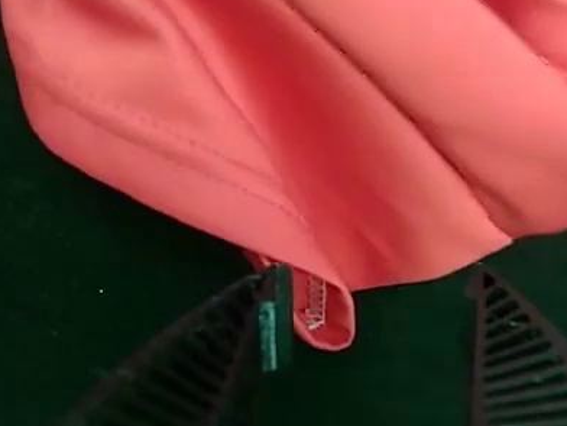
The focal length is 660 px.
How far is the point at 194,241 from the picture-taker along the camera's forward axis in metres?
0.191

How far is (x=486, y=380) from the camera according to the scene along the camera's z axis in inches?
3.83

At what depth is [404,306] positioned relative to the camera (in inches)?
7.65

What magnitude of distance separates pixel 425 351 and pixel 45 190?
12.0cm

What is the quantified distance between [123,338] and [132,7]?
0.359 feet

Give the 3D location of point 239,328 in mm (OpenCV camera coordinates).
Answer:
(-8, 20, 117)

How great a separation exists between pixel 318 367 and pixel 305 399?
0.013 metres

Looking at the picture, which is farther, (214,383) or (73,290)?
(73,290)

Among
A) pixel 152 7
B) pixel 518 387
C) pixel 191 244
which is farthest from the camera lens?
pixel 191 244

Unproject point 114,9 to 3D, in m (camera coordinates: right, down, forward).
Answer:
(-0.034, -0.041, 0.133)

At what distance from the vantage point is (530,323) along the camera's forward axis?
4.30 inches

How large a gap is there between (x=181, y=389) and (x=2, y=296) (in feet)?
0.400

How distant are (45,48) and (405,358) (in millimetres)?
133

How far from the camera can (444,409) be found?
0.682 ft

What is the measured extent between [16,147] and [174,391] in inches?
4.30

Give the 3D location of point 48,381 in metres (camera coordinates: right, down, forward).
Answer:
(-0.074, 0.053, 0.214)

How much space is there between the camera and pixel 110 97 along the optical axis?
13.6 cm

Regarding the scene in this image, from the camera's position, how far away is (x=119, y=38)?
136 mm

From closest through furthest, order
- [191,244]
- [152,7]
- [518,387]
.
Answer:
[518,387]
[152,7]
[191,244]

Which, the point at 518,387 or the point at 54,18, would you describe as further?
the point at 54,18

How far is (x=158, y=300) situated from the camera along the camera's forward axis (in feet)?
0.654

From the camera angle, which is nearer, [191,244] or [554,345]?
[554,345]

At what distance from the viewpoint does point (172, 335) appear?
0.109 metres
